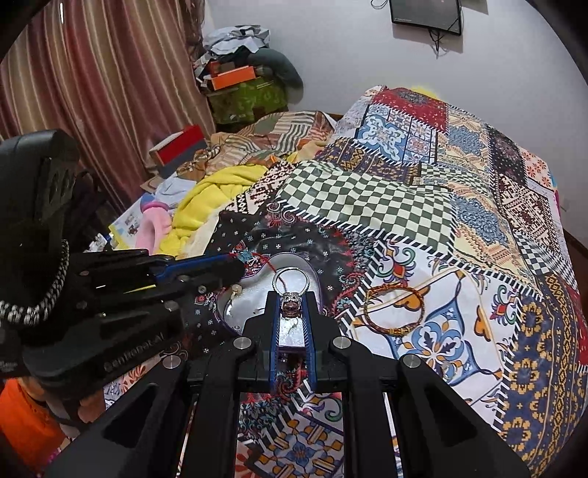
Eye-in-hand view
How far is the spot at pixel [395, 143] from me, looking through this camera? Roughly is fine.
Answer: Approximately 19 in.
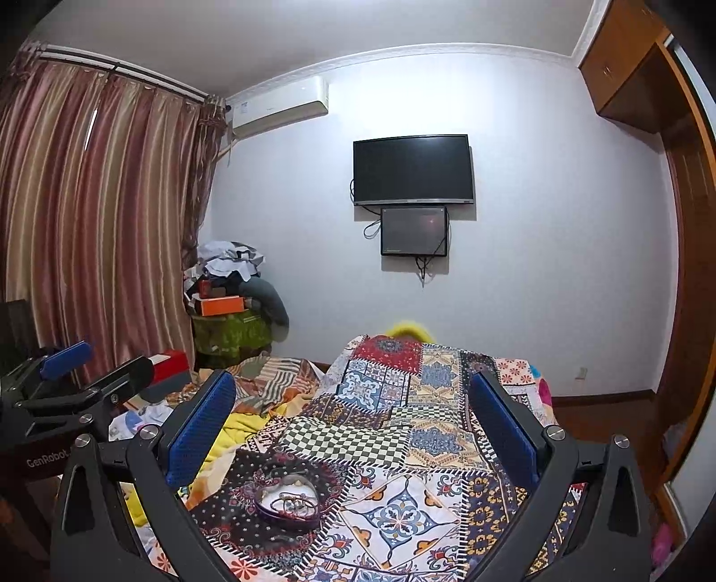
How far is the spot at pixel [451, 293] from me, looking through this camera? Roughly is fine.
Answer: Approximately 63 in.
